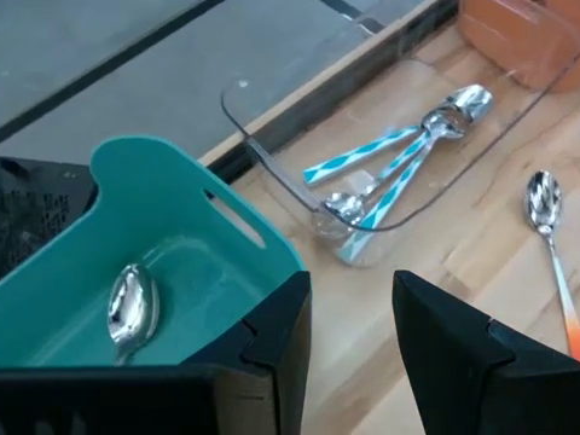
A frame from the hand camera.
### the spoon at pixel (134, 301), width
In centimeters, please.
It measures about 3.9 centimeters.

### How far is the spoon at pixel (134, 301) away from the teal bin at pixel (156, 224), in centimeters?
It comes to 6.3 centimeters.

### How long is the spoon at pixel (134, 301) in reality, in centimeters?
Maybe 6.8 centimeters.

